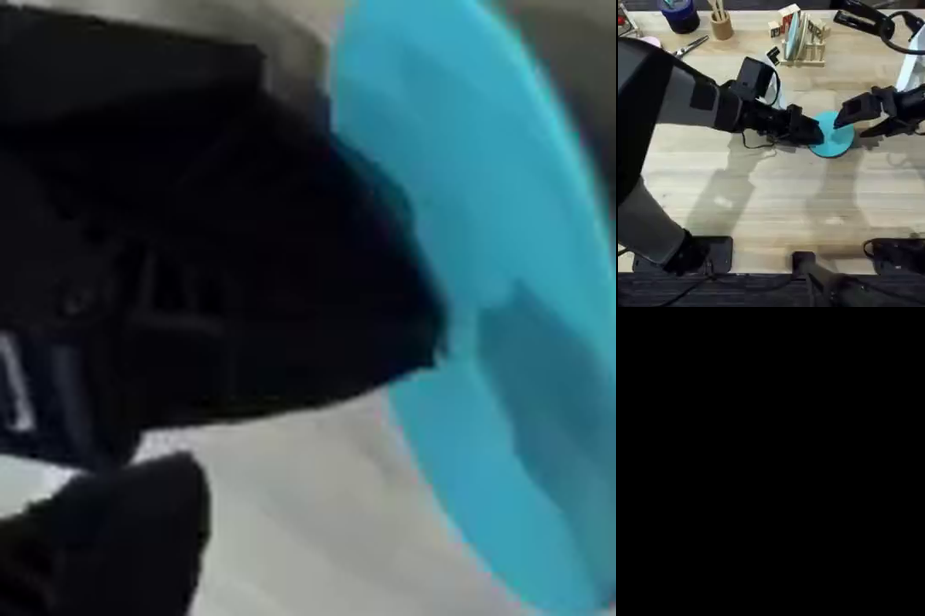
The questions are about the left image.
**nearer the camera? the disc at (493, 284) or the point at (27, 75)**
the disc at (493, 284)

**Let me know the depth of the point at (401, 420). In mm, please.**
280 mm

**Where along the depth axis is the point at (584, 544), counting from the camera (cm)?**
21 cm

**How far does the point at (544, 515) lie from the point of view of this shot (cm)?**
23 cm

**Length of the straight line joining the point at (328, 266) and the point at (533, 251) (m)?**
0.05 m

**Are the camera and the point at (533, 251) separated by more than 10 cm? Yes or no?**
yes

